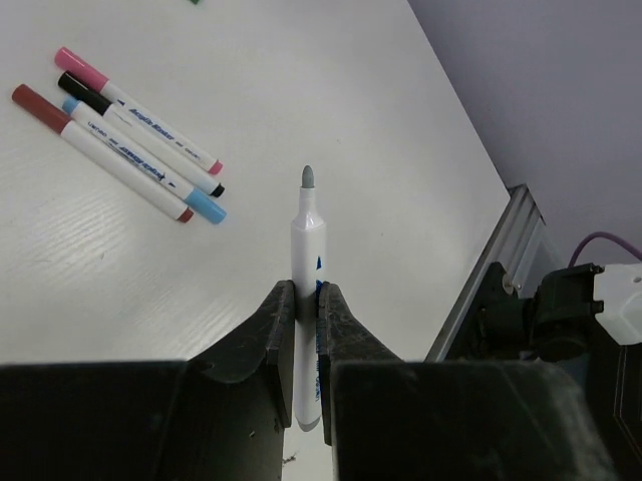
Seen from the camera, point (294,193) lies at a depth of 35.1 cm.
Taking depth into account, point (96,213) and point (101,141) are 4.8 cm apart.
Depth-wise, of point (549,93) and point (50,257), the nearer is point (50,257).
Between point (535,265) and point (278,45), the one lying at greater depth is point (535,265).
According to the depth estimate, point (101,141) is 25.2 cm from the camera.
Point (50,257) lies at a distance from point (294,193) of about 19.0 cm.
